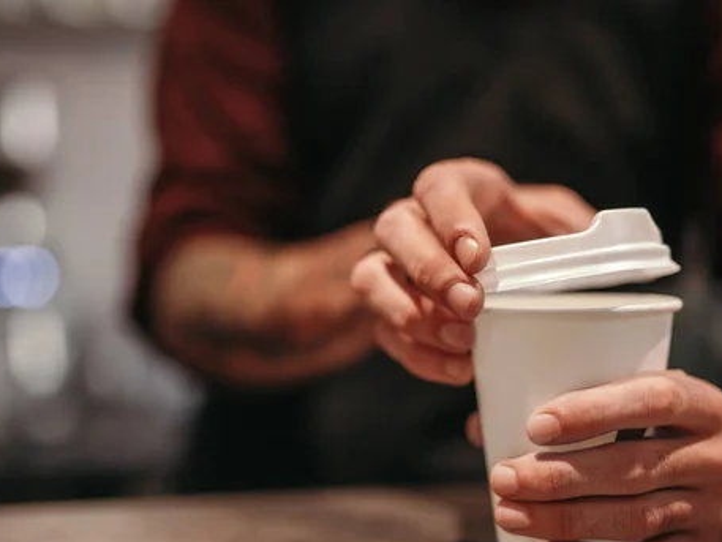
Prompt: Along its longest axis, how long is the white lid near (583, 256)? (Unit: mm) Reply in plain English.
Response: About 80 millimeters.

